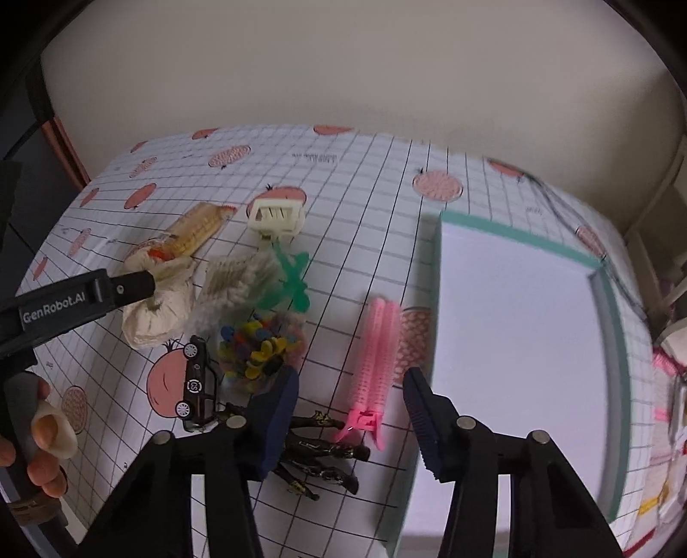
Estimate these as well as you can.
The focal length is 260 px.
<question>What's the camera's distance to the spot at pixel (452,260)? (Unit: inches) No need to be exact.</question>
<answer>9</answer>
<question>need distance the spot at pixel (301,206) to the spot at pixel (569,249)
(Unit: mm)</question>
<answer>296</answer>
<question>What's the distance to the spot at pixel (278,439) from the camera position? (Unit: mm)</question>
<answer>79</answer>
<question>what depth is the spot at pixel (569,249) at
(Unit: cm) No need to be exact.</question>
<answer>22</answer>
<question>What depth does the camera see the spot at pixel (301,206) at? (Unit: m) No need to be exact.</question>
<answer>0.24</answer>
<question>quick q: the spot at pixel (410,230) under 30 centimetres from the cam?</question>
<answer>Yep</answer>
